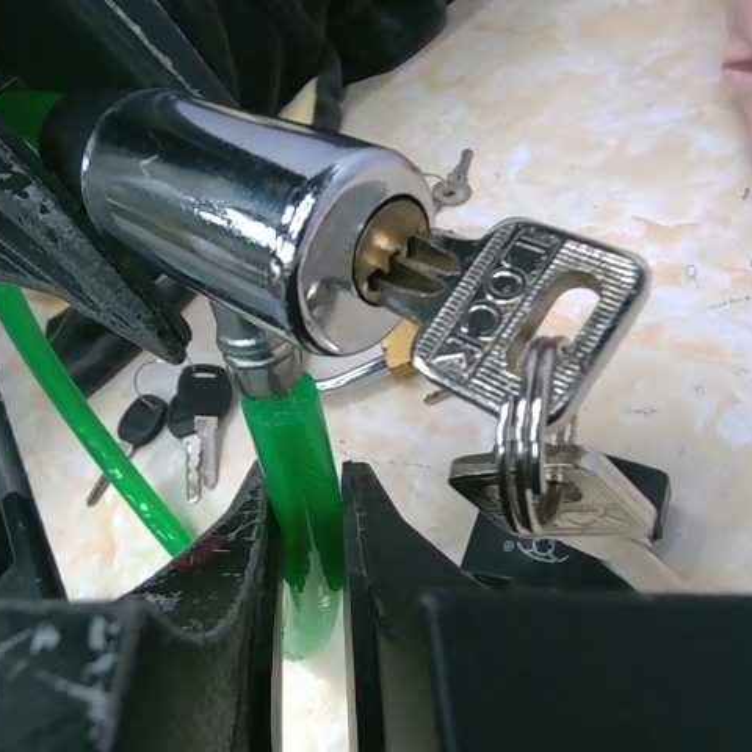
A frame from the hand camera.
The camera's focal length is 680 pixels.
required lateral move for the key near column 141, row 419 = left
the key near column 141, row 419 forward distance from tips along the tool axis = 5.1 inches
